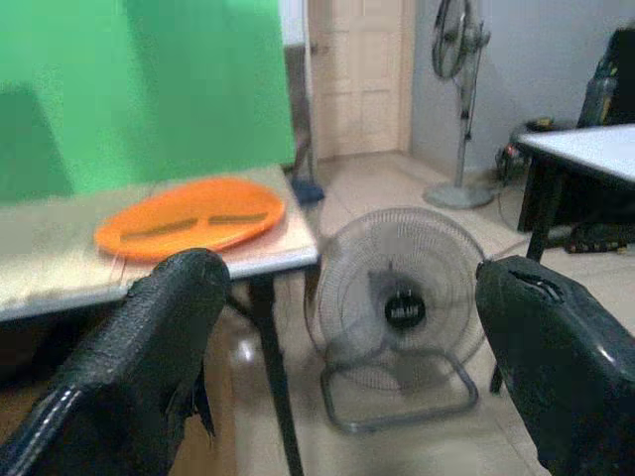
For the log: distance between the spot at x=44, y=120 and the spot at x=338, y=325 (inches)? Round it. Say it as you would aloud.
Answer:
twenty-seven inches
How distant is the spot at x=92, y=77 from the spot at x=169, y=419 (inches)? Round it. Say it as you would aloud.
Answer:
twenty-seven inches
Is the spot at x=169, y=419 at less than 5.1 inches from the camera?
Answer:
yes
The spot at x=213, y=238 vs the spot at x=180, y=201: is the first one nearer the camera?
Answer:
yes
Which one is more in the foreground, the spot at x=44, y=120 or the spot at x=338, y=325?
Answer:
the spot at x=44, y=120
